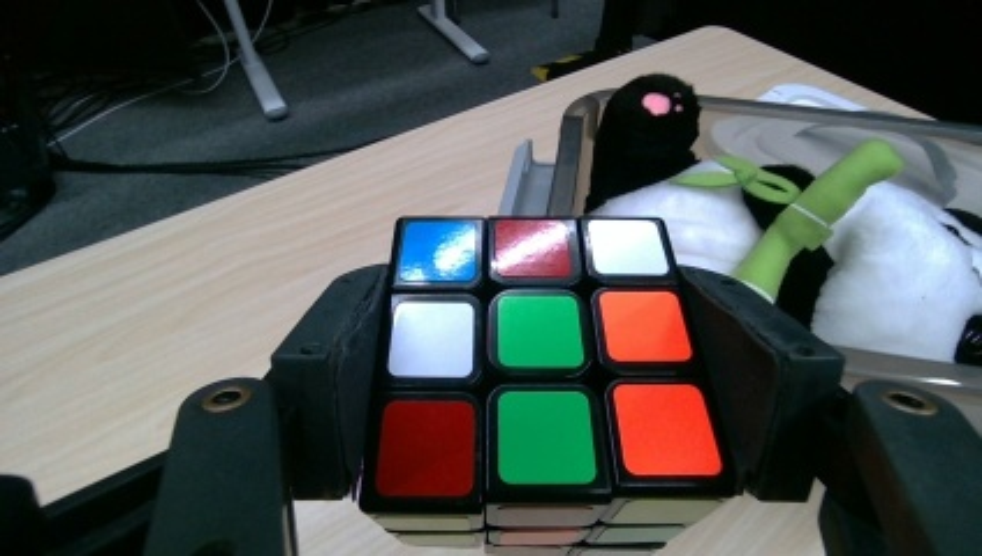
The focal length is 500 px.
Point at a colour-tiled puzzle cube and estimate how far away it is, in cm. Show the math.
Pixel: (538, 360)
Edge pixels: (376, 385), (709, 385)
Size in the image = 709 - 376 = 333 px
True size ≈ 5.6 cm
Depth = focal length × true size / size in the image = 500 × 5.6 / 333 = 8.4 cm
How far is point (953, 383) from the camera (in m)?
0.152
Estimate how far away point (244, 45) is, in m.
1.729
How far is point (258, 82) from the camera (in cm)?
168.1
